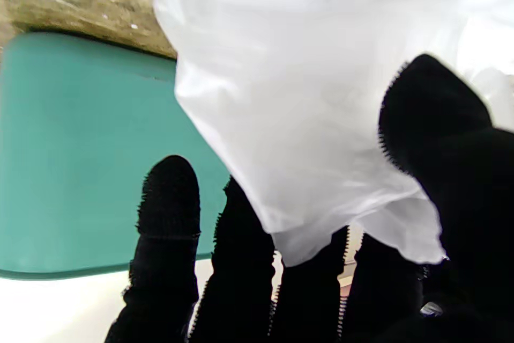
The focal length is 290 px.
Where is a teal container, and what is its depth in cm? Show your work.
Pixel: (83, 156)
Opposite edges: (94, 273), (124, 48)
Span in the image = √((124 - 94)² + (273 - 48)²) = 227 px
True span ≈ 14.4 cm
Distance from the camera = focal length · true span / span in the image = 290 · 14.4 / 227 = 18.4 cm
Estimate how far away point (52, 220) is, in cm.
17.3
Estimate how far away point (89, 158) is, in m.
0.180
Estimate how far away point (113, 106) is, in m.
0.185
